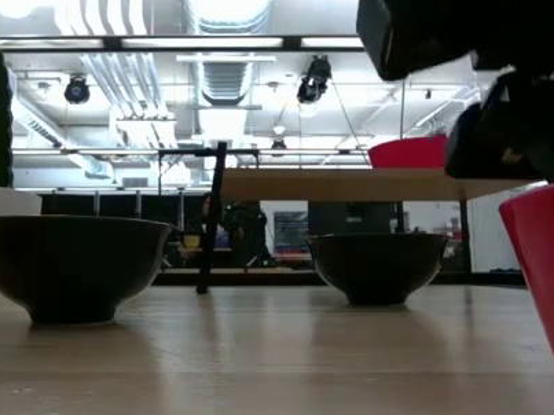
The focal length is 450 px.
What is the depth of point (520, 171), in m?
0.241
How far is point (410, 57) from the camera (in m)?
0.201
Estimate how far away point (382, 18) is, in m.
0.181
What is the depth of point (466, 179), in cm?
25.2
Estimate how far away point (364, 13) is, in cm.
19.8
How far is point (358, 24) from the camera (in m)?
0.211
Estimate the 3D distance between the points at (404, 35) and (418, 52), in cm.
1.6
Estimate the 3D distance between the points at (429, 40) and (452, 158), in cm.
7.3
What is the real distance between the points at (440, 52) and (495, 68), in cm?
2.8
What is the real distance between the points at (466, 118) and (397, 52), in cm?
6.0
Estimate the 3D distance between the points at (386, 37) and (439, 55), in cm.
3.5
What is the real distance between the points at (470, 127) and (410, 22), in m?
0.073
